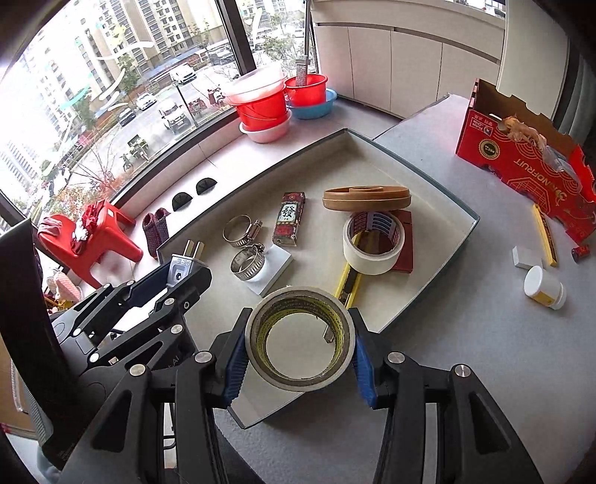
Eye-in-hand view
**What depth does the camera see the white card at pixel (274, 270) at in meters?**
0.211 meters

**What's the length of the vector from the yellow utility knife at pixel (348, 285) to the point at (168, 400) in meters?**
0.165 meters

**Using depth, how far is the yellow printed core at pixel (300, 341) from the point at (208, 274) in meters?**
0.095 meters

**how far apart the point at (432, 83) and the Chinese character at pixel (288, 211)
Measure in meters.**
1.171 meters

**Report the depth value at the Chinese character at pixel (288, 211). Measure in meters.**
0.243 meters

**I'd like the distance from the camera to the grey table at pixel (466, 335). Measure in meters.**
0.165 meters

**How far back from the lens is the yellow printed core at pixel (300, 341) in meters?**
0.189 meters

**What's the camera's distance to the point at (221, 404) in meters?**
0.062 meters

